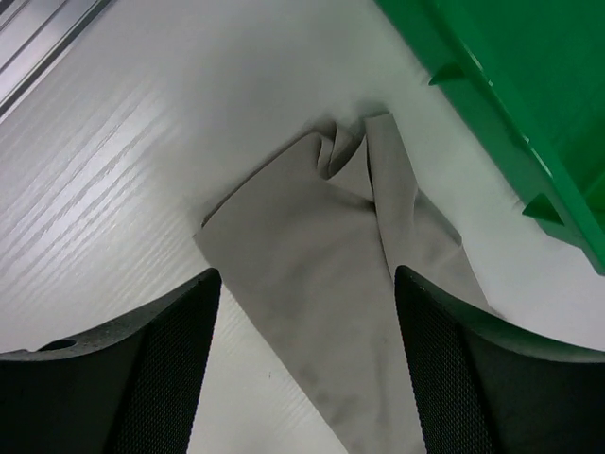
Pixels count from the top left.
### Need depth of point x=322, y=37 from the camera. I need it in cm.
20.5 centimetres

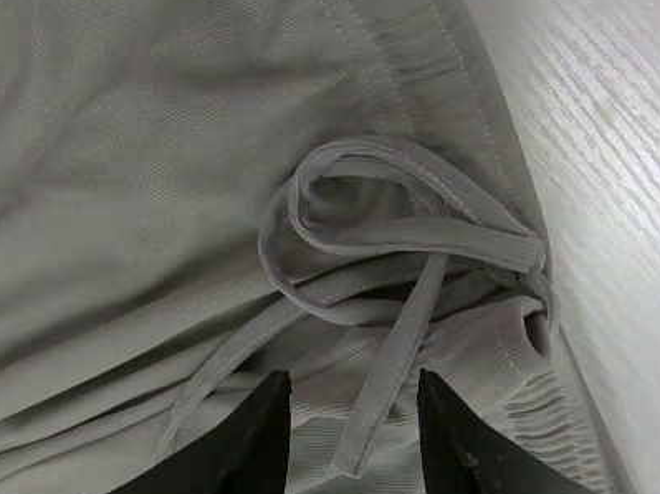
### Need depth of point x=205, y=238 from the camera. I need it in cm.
21.6 centimetres

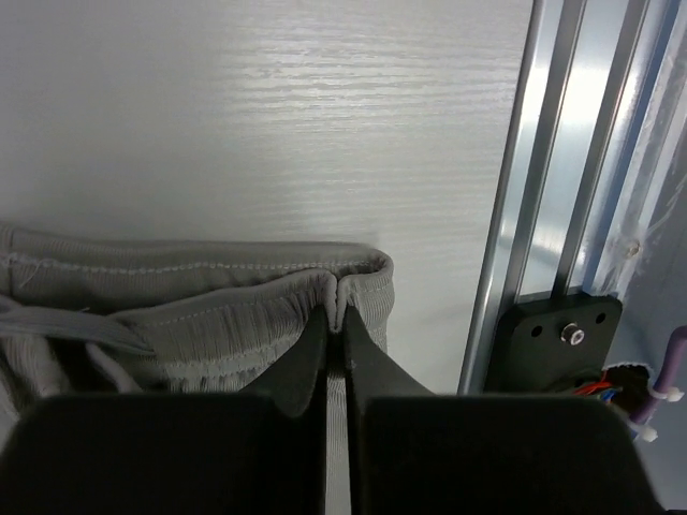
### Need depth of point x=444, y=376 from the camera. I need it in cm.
20.0 centimetres

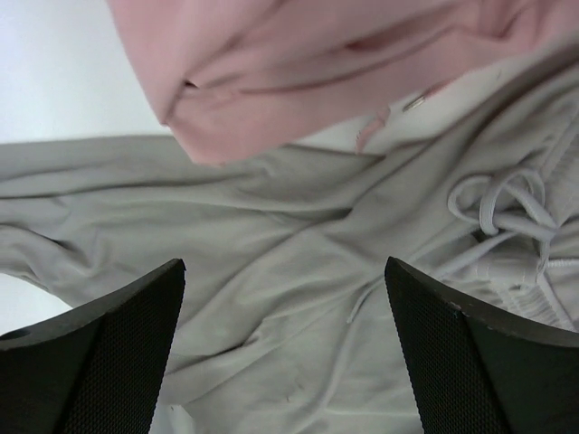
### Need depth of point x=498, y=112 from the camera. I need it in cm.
25.0 centimetres

